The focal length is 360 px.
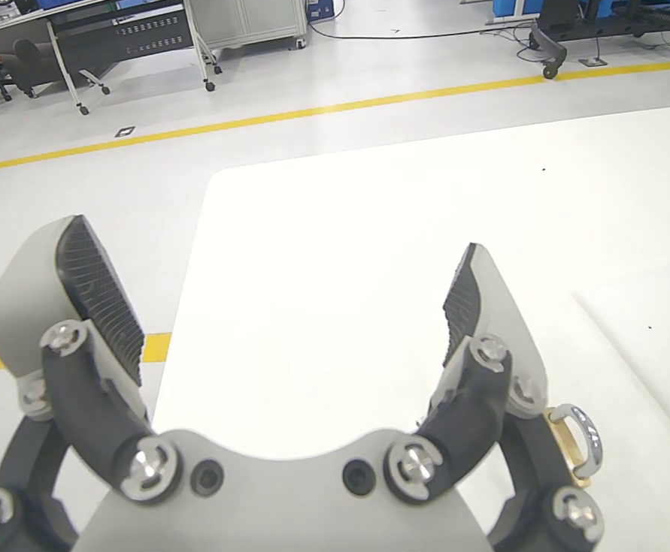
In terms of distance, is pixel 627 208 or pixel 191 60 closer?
pixel 627 208

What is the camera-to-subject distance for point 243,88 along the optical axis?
2.305 meters

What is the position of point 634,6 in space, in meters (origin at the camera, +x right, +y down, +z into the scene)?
(1.802, -1.585, 2.002)

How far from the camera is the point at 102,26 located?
213.9 cm

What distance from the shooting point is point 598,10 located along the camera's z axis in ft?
6.999

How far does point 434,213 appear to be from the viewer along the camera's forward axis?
396mm

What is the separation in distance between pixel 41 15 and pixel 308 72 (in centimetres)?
185.1

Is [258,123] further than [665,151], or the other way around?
[258,123]

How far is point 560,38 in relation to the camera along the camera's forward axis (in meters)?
2.039

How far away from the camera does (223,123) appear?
2023mm

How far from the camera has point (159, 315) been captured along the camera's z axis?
120.4 cm

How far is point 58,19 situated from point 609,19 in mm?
3619

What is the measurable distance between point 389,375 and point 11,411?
4.221 ft

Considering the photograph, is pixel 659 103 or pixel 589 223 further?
pixel 659 103

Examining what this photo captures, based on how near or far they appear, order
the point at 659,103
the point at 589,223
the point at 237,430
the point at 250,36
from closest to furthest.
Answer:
the point at 237,430, the point at 589,223, the point at 659,103, the point at 250,36

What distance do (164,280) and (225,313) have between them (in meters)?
1.092

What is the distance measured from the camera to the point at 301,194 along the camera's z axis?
1.421 feet

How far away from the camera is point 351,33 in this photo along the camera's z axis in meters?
2.827

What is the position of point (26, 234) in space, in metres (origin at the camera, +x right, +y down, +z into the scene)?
(-1.484, -0.184, 1.526)

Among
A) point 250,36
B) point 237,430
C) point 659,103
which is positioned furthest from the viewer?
point 250,36

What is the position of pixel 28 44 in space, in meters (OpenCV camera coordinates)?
(-2.555, -1.918, 2.412)

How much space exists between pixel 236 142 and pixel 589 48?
2.266 metres
